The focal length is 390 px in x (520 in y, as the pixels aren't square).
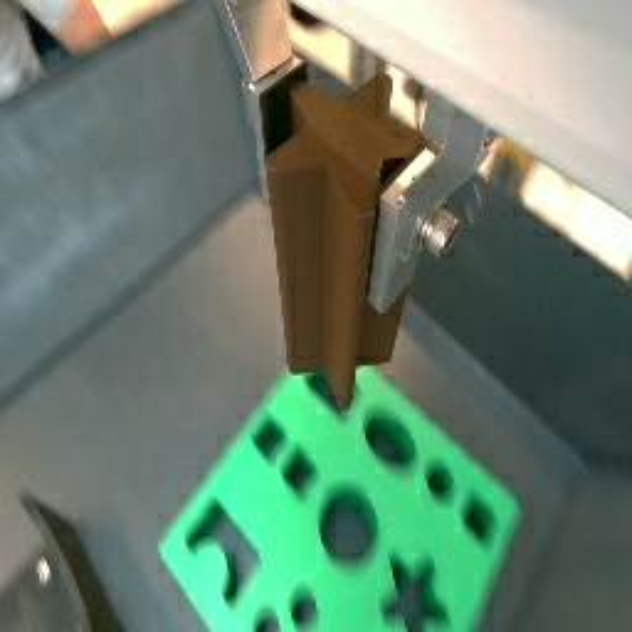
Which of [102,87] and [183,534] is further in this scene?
[102,87]

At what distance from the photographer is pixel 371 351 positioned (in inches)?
6.96

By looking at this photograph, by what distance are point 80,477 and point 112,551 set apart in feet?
0.243

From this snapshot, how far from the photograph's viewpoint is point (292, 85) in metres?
0.134

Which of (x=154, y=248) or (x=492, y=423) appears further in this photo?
(x=154, y=248)

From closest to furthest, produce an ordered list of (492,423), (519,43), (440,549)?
1. (519,43)
2. (440,549)
3. (492,423)

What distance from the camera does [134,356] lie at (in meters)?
0.471

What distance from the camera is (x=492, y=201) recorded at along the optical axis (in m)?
0.339

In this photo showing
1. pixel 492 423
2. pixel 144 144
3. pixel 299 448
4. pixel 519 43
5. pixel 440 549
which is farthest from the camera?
pixel 144 144

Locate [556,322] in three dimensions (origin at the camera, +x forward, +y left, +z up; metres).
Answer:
(0.349, -0.226, -0.004)

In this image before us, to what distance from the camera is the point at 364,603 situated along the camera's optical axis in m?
0.314

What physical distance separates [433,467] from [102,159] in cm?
46.3

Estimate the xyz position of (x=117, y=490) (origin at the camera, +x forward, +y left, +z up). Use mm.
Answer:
(403, 202, -138)

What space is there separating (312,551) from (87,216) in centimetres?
39.6

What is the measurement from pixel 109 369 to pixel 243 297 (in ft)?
0.571

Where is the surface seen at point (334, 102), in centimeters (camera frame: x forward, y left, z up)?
(12.8, -0.9, 5.3)

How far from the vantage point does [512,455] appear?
413 mm

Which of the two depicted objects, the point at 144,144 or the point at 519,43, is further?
the point at 144,144

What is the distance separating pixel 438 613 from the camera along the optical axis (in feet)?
1.052

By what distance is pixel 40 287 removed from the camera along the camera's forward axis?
45.4cm

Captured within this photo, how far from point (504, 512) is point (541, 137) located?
1.125 feet

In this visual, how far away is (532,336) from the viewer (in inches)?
14.84

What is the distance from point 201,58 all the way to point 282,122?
0.454 meters
